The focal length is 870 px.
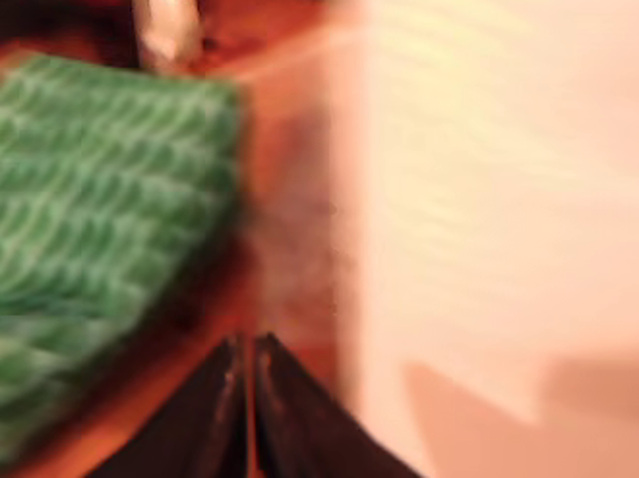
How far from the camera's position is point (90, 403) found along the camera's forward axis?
31.7 centimetres

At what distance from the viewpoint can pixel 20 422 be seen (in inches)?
10.96

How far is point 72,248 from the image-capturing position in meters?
0.325

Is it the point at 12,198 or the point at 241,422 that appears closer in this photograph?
the point at 241,422

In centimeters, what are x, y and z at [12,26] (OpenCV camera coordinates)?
(-17.1, -11.9, 46.8)

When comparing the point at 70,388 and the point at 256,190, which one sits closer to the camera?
the point at 70,388

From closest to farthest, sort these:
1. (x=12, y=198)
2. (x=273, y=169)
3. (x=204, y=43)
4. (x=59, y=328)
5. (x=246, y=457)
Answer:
(x=246, y=457) < (x=59, y=328) < (x=12, y=198) < (x=273, y=169) < (x=204, y=43)

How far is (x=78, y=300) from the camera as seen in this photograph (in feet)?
1.001

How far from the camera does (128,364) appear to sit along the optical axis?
1.083 ft

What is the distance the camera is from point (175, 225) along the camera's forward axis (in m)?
0.316

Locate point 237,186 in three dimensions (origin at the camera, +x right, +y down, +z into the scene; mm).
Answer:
(-32, -21, 344)

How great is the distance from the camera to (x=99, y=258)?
31.5cm

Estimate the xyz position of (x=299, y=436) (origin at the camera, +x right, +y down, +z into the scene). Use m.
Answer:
(-0.002, 0.022, 0.100)

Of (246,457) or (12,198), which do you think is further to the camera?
(12,198)

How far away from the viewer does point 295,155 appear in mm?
413

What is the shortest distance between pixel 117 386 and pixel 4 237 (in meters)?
0.077

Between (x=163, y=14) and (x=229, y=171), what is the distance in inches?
4.85

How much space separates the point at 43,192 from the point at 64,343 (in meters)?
0.092

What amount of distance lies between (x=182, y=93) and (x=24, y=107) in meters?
0.090

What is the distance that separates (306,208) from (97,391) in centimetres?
12.4

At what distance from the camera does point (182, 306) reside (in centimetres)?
35.0

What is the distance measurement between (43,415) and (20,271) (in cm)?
6.7

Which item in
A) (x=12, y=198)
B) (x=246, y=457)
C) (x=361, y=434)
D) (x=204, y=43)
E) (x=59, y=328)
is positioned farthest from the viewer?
(x=204, y=43)
